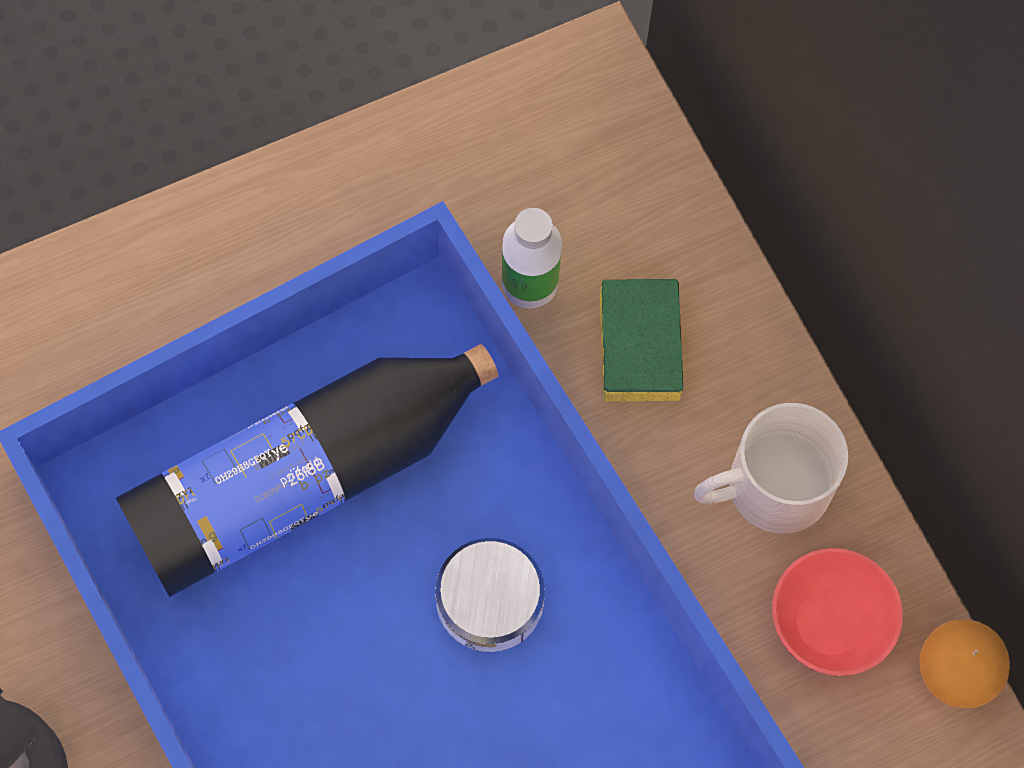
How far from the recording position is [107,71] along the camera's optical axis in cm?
258.4

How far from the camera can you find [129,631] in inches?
62.79

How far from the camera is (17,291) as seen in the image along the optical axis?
170.1cm

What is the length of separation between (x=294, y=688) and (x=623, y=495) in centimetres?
29.7

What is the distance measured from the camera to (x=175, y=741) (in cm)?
149.2

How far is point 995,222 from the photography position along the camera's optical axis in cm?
137.5

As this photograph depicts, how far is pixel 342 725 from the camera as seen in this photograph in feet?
5.15

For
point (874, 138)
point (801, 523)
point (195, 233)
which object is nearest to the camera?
point (874, 138)

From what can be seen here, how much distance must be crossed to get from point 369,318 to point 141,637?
1.058 feet

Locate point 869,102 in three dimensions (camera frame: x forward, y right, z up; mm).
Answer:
(1492, 263, 207)

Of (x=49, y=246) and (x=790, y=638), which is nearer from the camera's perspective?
(x=790, y=638)

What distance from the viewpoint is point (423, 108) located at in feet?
5.80

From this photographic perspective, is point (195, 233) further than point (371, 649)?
Yes

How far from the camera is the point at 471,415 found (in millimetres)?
1664

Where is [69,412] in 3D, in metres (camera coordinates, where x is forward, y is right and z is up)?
(1.586, -0.346, -0.022)

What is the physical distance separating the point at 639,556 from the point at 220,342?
14.77 inches

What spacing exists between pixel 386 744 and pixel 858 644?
1.241 feet

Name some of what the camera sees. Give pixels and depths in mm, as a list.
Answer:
- can [490,594]: 1574 mm
- sponge [641,340]: 1663 mm
